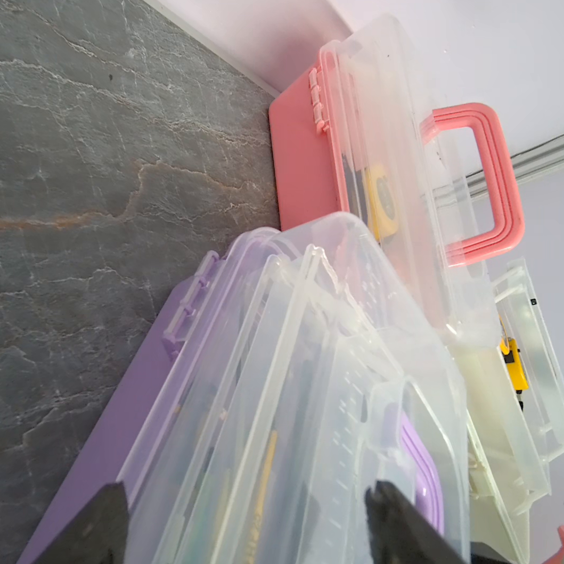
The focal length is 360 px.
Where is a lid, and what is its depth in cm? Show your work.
Position in the image: (401, 180)
Endpoints: (354, 33), (448, 342)
Apparent size = sqrt((448 - 354)**2 + (342 - 33)**2) = 323 px
Actual size ~ 24.1 cm
Depth = focal length * actual size / apparent size = 360 * 24.1 / 323 = 26.9 cm
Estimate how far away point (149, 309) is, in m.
0.220
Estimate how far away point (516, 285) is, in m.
0.478
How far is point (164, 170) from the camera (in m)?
0.253
